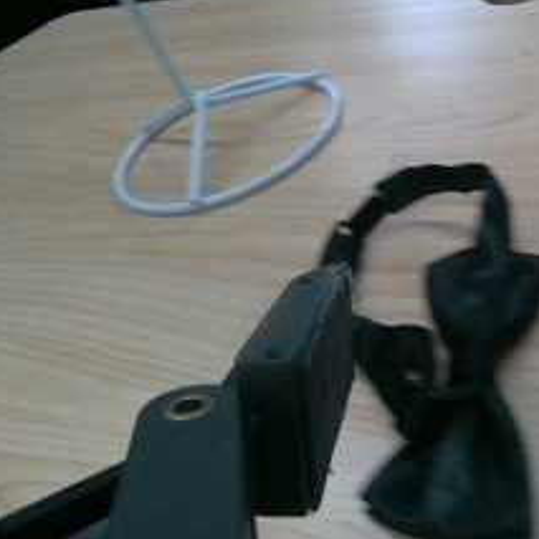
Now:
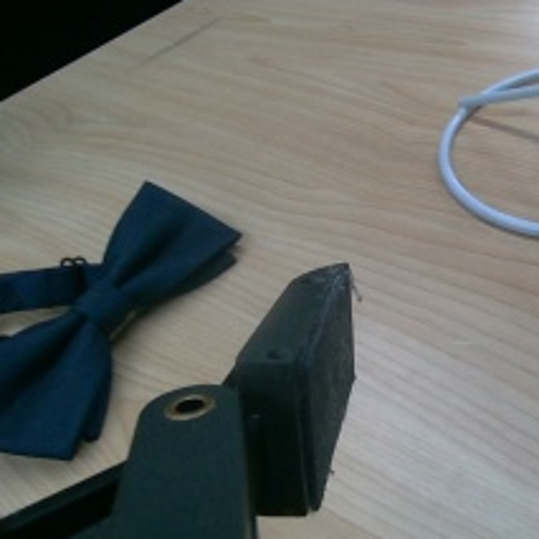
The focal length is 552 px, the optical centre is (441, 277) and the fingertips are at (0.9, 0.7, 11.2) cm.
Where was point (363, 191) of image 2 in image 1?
[51, 214]
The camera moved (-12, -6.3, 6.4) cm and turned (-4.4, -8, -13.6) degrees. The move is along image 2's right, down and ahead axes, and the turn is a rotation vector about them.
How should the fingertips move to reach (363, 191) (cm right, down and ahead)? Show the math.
Match in image 1: (51, 214)
Lens distortion: small
Without the rotation = (51, 214) rotated by (4.4, 8, 13.6) degrees = (179, 102)
Shift in x = 179 − 363 = -184 px
Pixels from centre = 179 − 441 = -262 px
Depth = (focal length × move right − pixels from centre × move ahead) ÷ shift = (552 × (-12) − (-262) × 6.4) ÷ (-184) = (-6624 − (-1676.8)) ÷ (-184) = -4947.2 ÷ (-184) = 26.9 cm
Right of the camera = (x − centre x) × depth ÷ focal length = (363 − 441) × 26.9 ÷ 552 = -3.8 cm
Down from the camera = (y − centre y) × depth ÷ focal length = (191 − 277) × 26.9 ÷ 552 = -4.2 cm
Offset = (right, down, depth) − fingertips = (-3.8, -4.2, 26.9) − (0.9, 0.7, 11.2) = (-4.7, -4.9, 15.7) cm
Between the fingers? no
